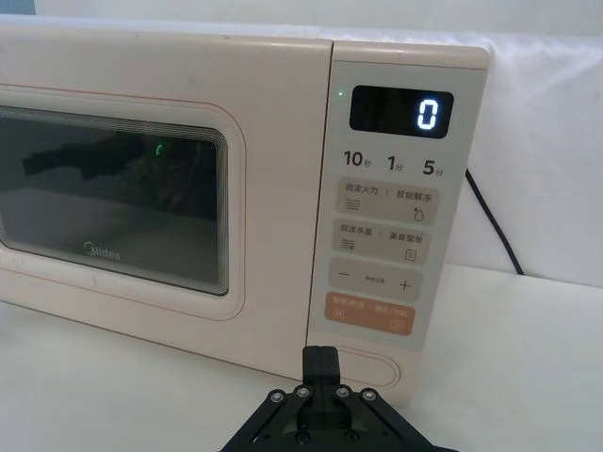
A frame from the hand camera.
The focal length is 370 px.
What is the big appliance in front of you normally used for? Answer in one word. Heating
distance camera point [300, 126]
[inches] about 8.6 inches
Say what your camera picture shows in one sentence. The picture shows a pale microwave with a dark window and a control panel, standing on a white surface with a black gripper in front of it.
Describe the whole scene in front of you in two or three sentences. A cream-coloured Midea microwave sits on a white surface against a white backdrop, with its door closed and a control panel on the right. The panel has a lit digital display, grey buttons with Chinese labels and an orange button at the bottom. A black cable runs behind it on the right, and part of your black gripper is visible at the bottom.
